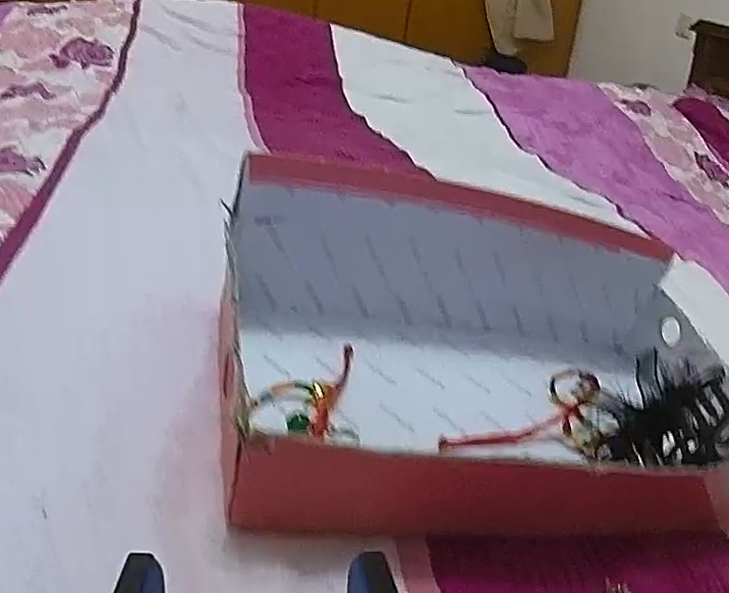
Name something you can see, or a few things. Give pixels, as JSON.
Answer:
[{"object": "green bead", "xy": [297, 422]}]

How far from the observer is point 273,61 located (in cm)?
106.9

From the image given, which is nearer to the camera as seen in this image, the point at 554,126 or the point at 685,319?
the point at 685,319

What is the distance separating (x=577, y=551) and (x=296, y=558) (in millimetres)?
118

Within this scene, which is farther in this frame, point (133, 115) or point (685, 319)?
point (133, 115)

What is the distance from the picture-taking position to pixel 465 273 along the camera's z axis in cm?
35.5

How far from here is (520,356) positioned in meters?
0.359

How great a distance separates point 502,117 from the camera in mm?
1101

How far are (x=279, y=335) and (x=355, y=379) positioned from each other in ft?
0.157

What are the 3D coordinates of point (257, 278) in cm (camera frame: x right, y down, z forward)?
(-5.7, -1.0, 33.1)

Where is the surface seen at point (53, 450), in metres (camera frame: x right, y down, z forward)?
(-0.116, 0.055, 0.207)

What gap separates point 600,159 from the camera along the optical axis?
107.6 centimetres

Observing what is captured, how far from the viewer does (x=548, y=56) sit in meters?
2.672

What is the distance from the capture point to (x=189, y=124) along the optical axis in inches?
27.12

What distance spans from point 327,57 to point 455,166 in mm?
502

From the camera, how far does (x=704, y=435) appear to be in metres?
0.245

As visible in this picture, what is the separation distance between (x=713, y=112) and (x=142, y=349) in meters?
1.709
